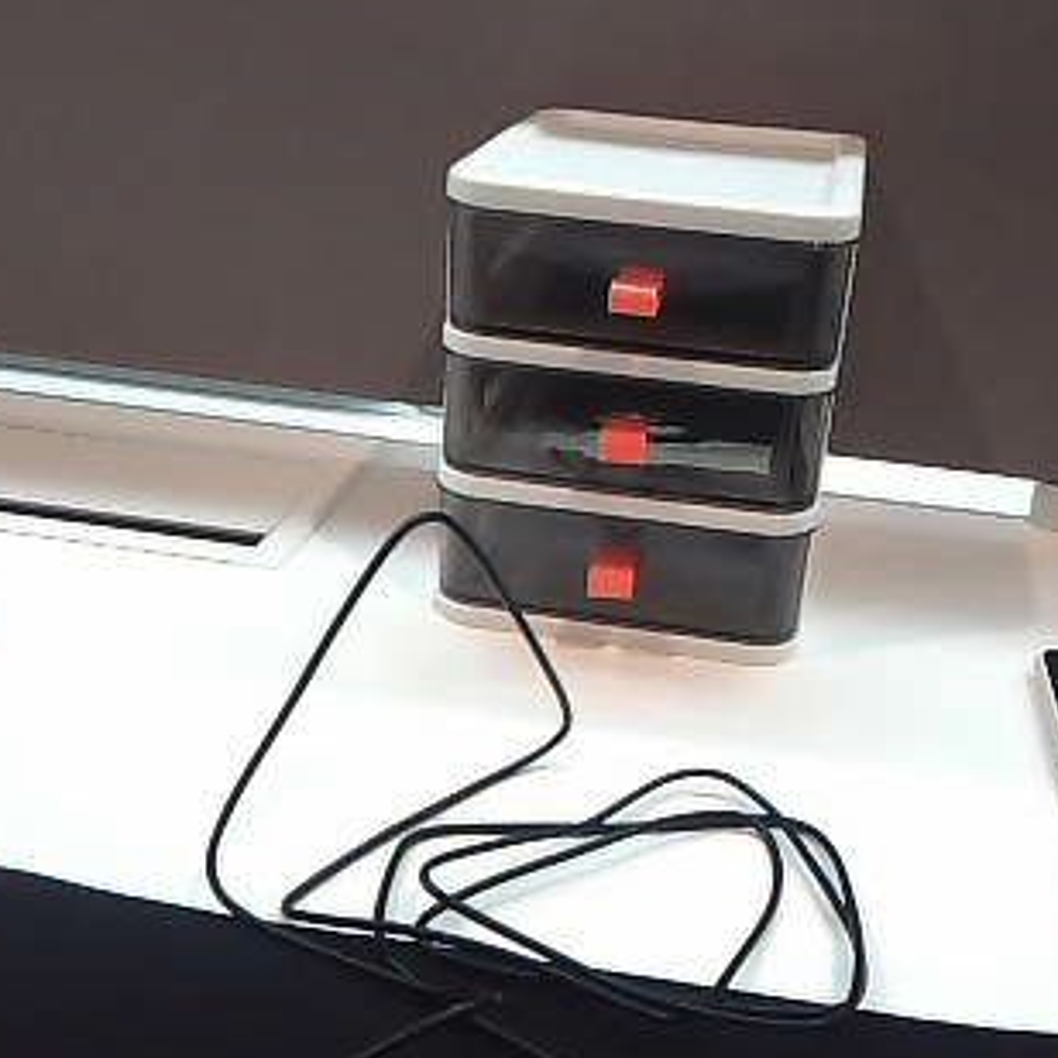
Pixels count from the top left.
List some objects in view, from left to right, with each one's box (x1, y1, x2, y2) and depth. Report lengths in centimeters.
black cable: [206, 512, 866, 1027]; 40.9 cm
small drawer organizer: [440, 110, 866, 656]; 49.9 cm

